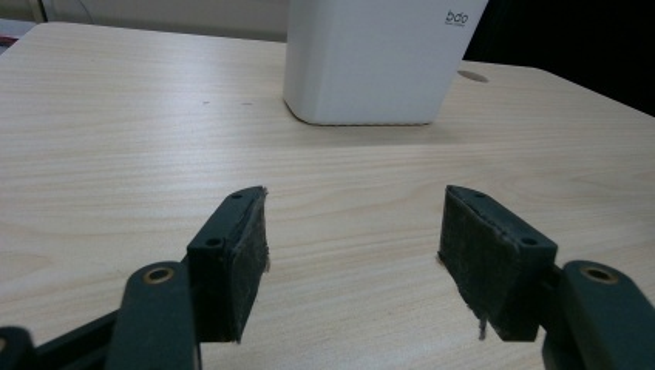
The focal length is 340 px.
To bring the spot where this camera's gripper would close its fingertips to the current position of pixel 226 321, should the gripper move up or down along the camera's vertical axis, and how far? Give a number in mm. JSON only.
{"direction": "down", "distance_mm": 22}

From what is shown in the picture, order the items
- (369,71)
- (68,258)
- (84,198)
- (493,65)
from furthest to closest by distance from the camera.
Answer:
(493,65), (369,71), (84,198), (68,258)

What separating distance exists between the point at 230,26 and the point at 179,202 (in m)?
1.509

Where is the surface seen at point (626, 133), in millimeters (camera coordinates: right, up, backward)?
(383, 67, -426)

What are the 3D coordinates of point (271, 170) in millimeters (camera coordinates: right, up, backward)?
(-36, 10, -216)

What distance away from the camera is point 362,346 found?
13.3cm

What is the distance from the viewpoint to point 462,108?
38.2 cm

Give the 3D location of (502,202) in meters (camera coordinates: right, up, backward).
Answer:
(0.125, -0.012, -0.238)

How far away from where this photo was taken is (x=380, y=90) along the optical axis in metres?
0.271

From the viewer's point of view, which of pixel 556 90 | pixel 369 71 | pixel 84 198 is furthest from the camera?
pixel 556 90

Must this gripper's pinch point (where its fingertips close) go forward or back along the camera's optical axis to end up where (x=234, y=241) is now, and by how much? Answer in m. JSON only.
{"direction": "back", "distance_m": 0.040}

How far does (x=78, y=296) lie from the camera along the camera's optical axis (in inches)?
4.97

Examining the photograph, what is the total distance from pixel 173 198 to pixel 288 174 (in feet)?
0.226

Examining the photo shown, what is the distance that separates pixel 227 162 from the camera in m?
0.214

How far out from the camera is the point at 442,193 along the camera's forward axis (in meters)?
0.232

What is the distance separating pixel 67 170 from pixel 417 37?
0.800 feet

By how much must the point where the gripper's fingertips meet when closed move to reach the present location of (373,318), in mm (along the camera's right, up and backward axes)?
(10, -50, -30)

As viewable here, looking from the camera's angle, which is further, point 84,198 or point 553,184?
point 553,184

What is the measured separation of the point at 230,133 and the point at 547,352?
222mm

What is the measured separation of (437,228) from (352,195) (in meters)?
0.055

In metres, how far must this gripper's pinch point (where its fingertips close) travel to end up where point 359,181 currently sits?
0.112

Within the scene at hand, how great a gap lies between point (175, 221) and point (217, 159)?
5.9cm

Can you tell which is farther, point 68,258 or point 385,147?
point 385,147

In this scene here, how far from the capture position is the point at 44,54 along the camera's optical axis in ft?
0.964

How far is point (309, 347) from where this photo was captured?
0.420 ft

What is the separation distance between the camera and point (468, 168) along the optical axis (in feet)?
0.882

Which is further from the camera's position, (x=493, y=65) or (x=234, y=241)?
(x=493, y=65)
